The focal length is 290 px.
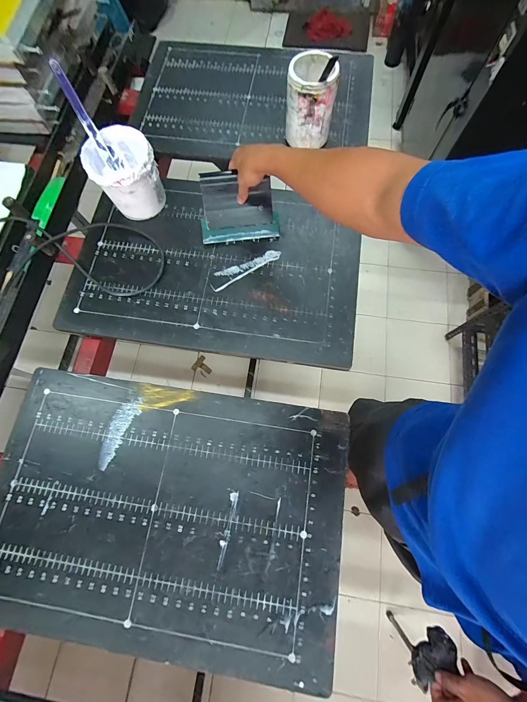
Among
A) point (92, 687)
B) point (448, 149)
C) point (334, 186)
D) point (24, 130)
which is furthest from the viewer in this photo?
point (448, 149)

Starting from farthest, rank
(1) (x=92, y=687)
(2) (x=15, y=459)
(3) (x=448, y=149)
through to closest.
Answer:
(3) (x=448, y=149)
(1) (x=92, y=687)
(2) (x=15, y=459)

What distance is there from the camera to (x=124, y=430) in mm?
514

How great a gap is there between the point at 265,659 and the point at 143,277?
0.686 metres

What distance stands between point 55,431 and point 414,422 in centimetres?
63.0

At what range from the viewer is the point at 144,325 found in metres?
0.572

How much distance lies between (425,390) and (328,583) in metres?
1.197

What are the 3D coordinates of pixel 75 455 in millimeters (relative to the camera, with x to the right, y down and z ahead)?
(-331, 185, 503)

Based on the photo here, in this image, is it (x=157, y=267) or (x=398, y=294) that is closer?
(x=157, y=267)

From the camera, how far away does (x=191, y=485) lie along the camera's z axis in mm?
486

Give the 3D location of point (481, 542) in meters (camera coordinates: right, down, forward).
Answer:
(0.226, 0.198, 0.295)

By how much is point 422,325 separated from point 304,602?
1.424 meters

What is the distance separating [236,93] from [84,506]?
1.012 metres

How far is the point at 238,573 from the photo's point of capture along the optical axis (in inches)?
17.66

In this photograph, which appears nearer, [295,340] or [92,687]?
[295,340]

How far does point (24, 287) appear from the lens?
23.83 inches

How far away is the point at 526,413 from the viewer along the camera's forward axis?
0.233 m

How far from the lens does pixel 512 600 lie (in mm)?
279

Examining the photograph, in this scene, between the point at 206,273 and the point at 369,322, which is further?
the point at 369,322

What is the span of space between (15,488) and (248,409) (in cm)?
42.2

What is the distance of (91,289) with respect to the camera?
1.960 ft

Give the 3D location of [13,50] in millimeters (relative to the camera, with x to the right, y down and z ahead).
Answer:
(-502, -605, 574)

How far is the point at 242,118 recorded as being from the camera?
750 millimetres
